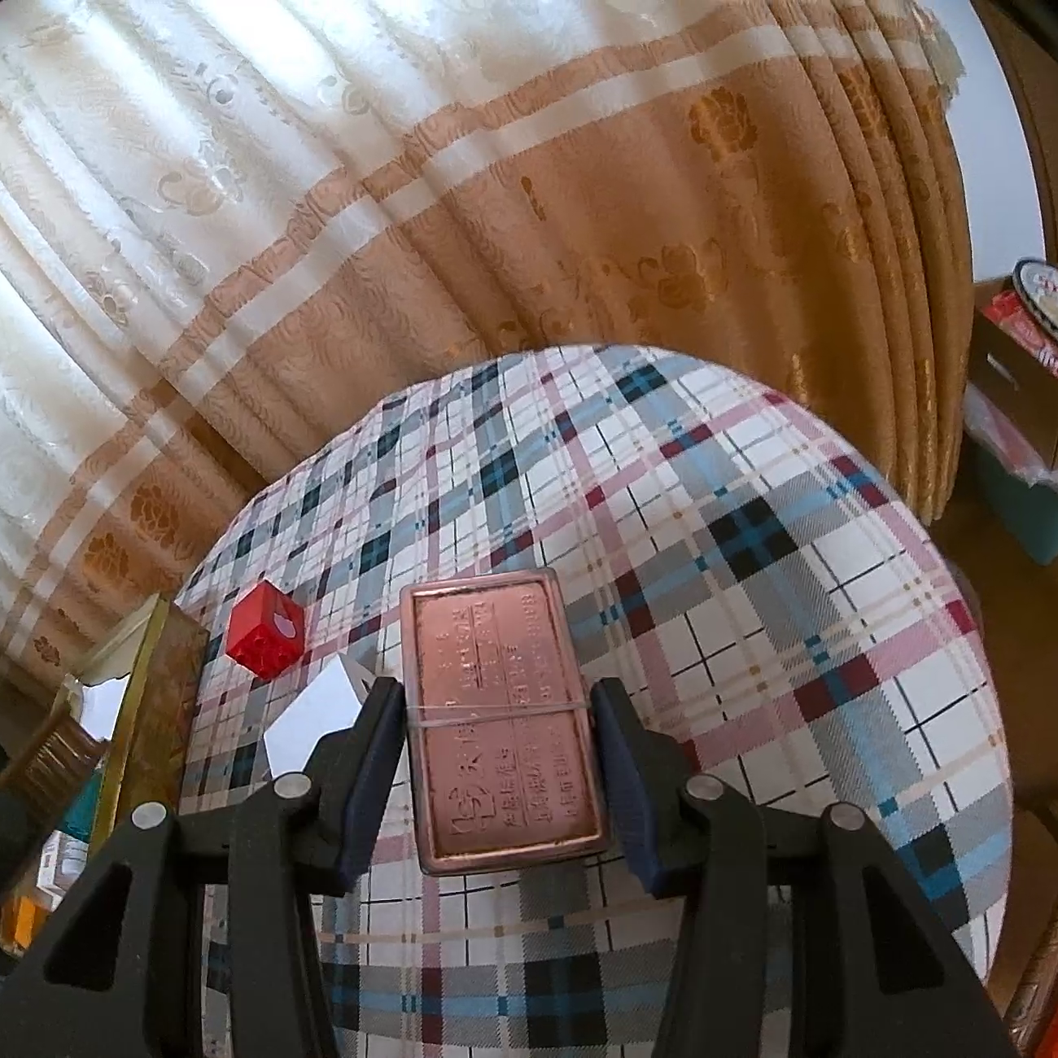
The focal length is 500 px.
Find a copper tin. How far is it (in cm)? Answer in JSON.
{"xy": [504, 791], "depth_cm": 9.8}
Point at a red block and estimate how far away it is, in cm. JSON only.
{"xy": [264, 630], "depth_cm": 23.1}
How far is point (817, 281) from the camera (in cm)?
39.5
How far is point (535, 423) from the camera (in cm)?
24.4
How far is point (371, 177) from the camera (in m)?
0.312
